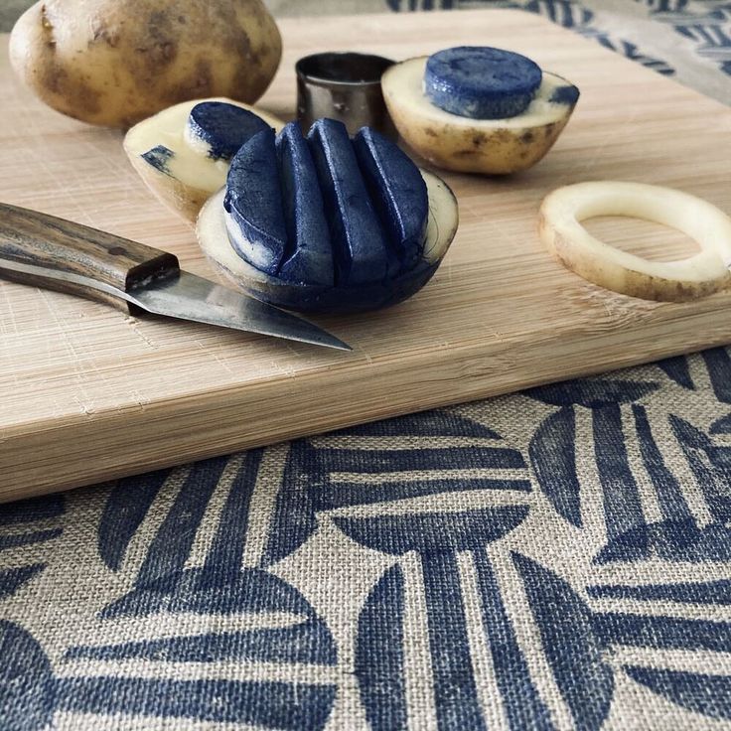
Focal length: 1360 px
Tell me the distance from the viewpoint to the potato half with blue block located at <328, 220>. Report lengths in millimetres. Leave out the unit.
322
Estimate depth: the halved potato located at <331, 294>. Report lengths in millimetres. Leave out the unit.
316
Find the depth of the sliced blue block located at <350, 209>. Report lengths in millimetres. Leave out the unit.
319
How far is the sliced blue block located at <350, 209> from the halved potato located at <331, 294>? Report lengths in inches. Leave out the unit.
0.8
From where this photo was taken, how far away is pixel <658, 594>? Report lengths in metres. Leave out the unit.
0.293
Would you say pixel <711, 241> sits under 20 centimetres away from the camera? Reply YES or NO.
NO.
